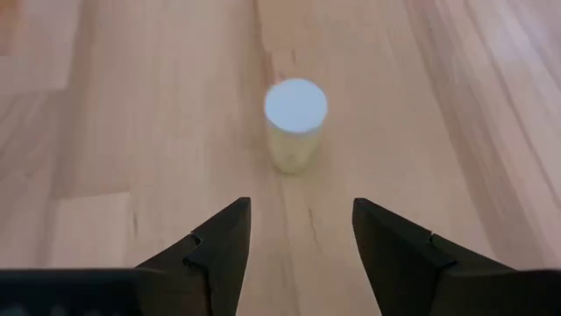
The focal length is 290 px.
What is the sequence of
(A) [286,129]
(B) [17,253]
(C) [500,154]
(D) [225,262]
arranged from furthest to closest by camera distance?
(C) [500,154]
(B) [17,253]
(A) [286,129]
(D) [225,262]

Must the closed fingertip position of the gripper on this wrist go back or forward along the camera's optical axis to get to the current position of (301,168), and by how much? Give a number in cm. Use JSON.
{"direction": "forward", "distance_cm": 6.4}

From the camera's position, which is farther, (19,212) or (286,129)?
(19,212)

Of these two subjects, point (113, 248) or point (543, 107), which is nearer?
point (113, 248)

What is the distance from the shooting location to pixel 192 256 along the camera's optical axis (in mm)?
62

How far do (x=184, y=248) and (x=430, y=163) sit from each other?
0.164 metres

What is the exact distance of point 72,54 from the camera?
207 millimetres

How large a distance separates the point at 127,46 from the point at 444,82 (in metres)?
0.232

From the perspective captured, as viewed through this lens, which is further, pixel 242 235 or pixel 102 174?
pixel 102 174

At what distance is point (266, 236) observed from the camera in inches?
6.38

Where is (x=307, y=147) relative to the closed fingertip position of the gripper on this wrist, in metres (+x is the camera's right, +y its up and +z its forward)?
(0.003, 0.025, 0.034)

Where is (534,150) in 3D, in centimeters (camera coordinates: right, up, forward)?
(16.5, 0.6, 18.1)

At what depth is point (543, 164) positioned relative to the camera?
17.8 cm

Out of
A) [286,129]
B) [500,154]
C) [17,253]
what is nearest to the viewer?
[286,129]

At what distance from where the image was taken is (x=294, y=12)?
8.72 inches

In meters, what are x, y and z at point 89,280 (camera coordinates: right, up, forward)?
(-0.023, -0.015, 0.034)

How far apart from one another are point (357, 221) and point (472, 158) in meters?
0.125

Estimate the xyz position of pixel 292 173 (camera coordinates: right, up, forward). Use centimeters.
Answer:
(0.8, -0.8, 17.4)

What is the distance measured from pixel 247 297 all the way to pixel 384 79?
0.166 metres

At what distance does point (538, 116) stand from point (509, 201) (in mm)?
69

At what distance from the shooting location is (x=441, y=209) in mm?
168

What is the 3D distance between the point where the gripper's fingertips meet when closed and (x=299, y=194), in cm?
6.2

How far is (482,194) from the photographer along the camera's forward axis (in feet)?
0.562

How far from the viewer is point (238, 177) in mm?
174

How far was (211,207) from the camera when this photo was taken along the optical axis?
0.551 ft

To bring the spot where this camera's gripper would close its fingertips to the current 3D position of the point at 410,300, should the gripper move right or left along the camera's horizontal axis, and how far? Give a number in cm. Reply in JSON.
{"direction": "right", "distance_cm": 2.2}

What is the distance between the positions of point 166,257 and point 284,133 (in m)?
0.077
